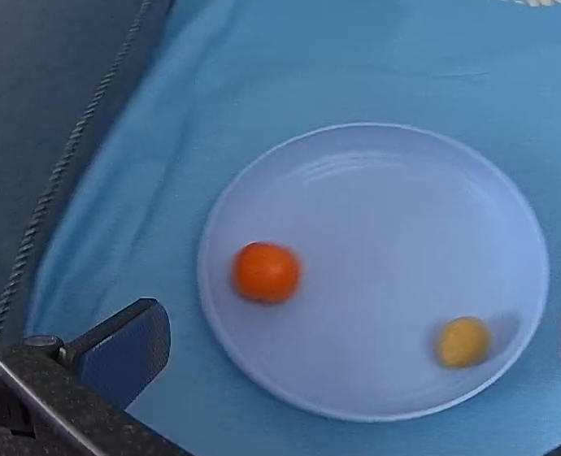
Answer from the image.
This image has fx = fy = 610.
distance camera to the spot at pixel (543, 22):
45.7 centimetres.
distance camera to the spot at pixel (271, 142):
40.9 centimetres.
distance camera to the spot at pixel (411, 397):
29.8 centimetres.
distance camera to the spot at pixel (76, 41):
37.6 centimetres.
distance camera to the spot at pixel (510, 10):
47.0 centimetres.
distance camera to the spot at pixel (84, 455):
7.4 centimetres.
